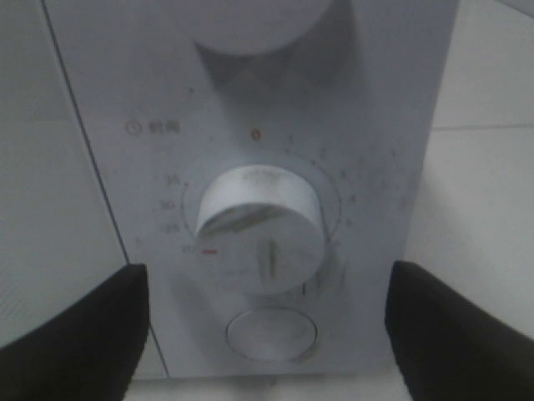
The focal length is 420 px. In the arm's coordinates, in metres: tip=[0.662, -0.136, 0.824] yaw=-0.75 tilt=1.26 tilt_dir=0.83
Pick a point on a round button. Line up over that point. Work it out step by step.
Round button: pixel (272, 333)
Going straight down, the gripper lands at: (267, 293)
Gap right in the picture ≈ 0.001 m
Gap up in the picture ≈ 0.018 m, ignoring height (the point only appears below the landing spot because of the viewpoint)
Picture right, in the arm's axes = (cos(yaw), sin(yaw)) = (cos(-0.75), sin(-0.75)) = (0.732, -0.682)
Picture up, in the arm's axes = (-sin(yaw), cos(yaw)) = (0.682, 0.732)
Move = gap right × picture right + gap up × picture up = 0.001 × (0.732, -0.682) + 0.018 × (0.682, 0.732) = (0.013, 0.012) m
Target = tip + move = (0.662, -0.136) + (0.013, 0.012) = (0.675, -0.124) m
Length of the move = √(0.013² + 0.012²) = 0.018 m
Lined up before moving (within 0.02 m)? 0.018 < 0.02, so yes
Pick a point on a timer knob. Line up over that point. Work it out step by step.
Timer knob: pixel (258, 230)
Going straight down, the gripper lands at: (267, 293)
Gap right in the picture ≈ -0.001 m
Gap up in the picture ≈ 0.004 m
Picture right, in the arm's axes = (cos(yaw), sin(yaw)) = (cos(-0.75), sin(-0.75)) = (0.732, -0.682)
Picture up, in the arm's axes = (-sin(yaw), cos(yaw)) = (0.682, 0.732)
Move = gap right × picture right + gap up × picture up = -0.001 × (0.732, -0.682) + 0.004 × (0.682, 0.732) = (0.002, 0.004) m
Target = tip + move = (0.662, -0.136) + (0.002, 0.004) = (0.664, -0.132) m
Length of the move = √(0.002² + 0.004²) = 0.004 m
Lined up before moving (within 0.02 m)? 0.004 < 0.02, so yes
